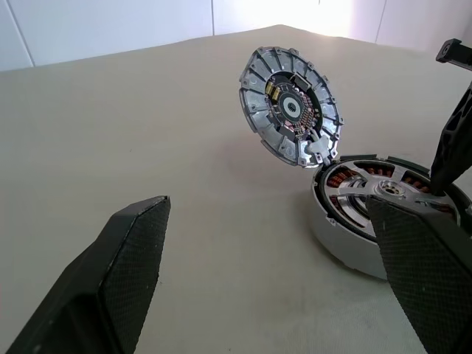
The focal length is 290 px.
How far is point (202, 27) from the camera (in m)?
0.72
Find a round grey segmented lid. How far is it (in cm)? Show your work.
Pixel: (287, 101)
Endpoints: (265, 47), (314, 166)
Size in the image = sqrt((314 - 265)**2 + (166 - 47)**2) = 129 px
Physical size ~ 8.7 cm
Depth = focal length * physical size / size in the image = 290 * 8.7 / 129 = 19.6 cm
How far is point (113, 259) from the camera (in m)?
0.06
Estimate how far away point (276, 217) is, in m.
0.20
